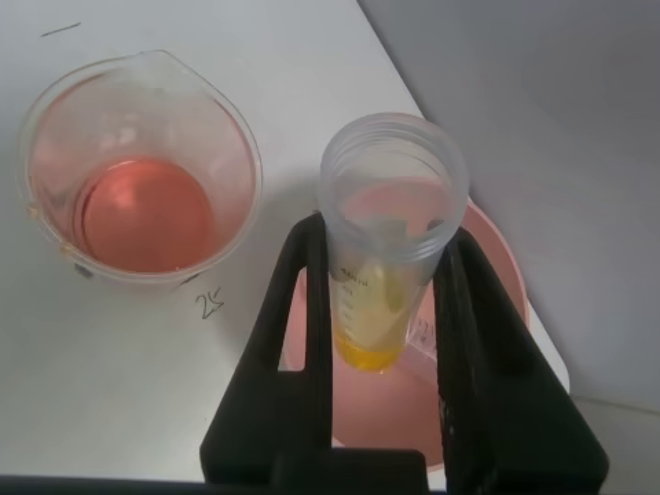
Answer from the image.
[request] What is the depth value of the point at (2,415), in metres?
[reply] The depth is 0.214 m.
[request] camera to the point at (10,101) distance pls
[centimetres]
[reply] I'd estimate 23.4 cm.
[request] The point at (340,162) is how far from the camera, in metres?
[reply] About 0.109 m from the camera.
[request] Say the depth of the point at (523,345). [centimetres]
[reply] Roughly 8.2 cm from the viewpoint.
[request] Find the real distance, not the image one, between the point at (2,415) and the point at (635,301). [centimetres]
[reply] Approximately 36.6 cm.
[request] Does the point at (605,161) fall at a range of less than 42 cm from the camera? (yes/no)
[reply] yes
